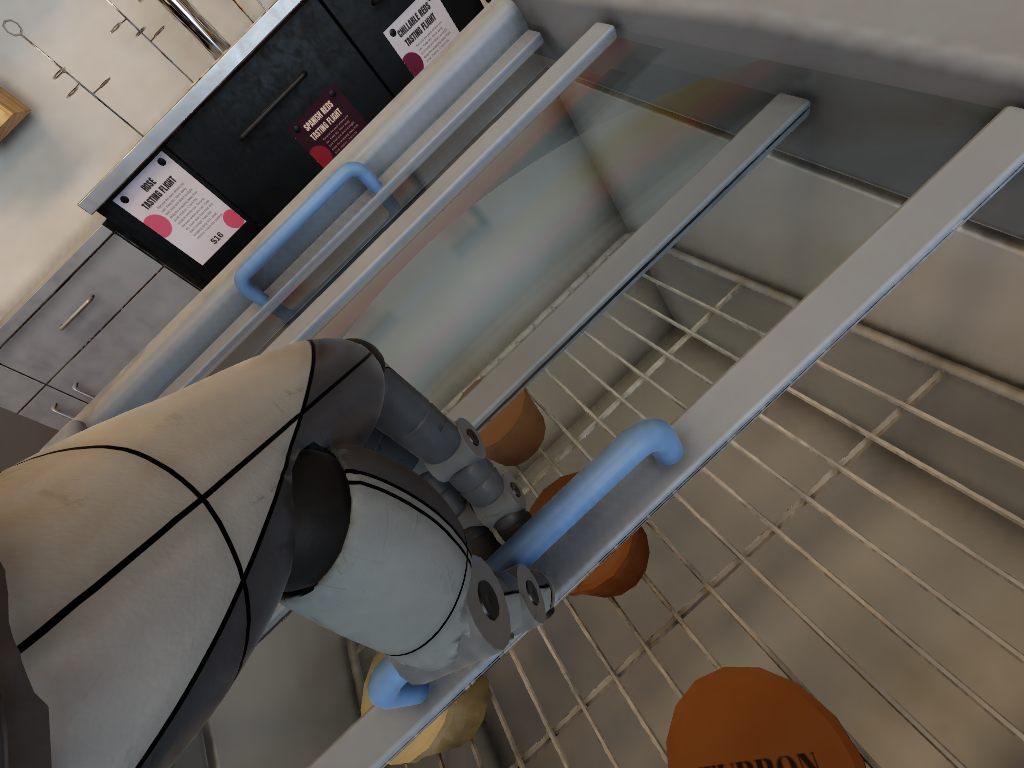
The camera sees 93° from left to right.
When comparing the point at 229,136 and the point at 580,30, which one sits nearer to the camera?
the point at 580,30

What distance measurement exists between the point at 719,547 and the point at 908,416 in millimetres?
219

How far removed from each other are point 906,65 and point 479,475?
259 mm

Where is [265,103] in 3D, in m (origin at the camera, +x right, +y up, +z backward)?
(-0.754, 0.858, -1.483)

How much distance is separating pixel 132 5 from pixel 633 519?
2.563 meters

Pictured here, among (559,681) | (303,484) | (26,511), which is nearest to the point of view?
(26,511)

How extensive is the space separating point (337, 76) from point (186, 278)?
0.857 meters

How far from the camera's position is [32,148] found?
1.831 meters

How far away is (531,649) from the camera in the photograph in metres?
0.582

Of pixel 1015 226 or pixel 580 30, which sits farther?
pixel 580 30

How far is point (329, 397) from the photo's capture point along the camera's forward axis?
3.86 inches

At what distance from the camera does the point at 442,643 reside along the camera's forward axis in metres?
0.100

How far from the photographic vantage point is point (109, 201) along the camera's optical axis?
144.4 centimetres

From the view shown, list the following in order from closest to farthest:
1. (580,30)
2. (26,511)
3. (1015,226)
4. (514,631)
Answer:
1. (26,511)
2. (514,631)
3. (1015,226)
4. (580,30)

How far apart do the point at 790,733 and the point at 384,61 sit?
6.165ft

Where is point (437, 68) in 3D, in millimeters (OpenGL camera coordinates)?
(-65, 277, -426)

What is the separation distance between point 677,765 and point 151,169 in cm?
187.0

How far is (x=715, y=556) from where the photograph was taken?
0.526m

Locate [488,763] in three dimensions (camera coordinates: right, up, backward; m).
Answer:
(-0.025, -0.404, -0.516)

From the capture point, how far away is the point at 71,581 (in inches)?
1.85

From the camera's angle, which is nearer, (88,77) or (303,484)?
(303,484)

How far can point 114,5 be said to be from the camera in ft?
5.370

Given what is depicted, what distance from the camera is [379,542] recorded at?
0.083m
